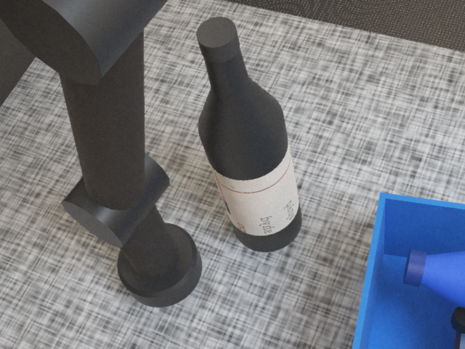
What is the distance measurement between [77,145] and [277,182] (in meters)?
0.222

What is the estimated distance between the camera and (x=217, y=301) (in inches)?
29.23

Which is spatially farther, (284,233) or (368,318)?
(284,233)

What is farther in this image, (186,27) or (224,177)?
(186,27)

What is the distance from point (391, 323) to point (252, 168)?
0.715 ft

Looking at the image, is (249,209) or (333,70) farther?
(333,70)

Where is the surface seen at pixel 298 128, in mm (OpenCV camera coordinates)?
(78, -54, 837)

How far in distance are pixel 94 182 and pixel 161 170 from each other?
0.088 m

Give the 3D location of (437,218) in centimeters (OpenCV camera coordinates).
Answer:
(18.4, 3.9, 64.4)

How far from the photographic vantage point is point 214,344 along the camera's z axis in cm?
71.9

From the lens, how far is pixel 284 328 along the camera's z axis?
0.716 meters

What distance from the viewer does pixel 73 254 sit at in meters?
0.800

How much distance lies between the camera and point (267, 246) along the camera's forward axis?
751mm

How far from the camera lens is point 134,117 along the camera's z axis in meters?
0.450

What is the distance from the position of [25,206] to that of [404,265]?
1.434 ft

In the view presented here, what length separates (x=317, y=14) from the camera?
2.103 meters

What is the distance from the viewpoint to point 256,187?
0.648 metres
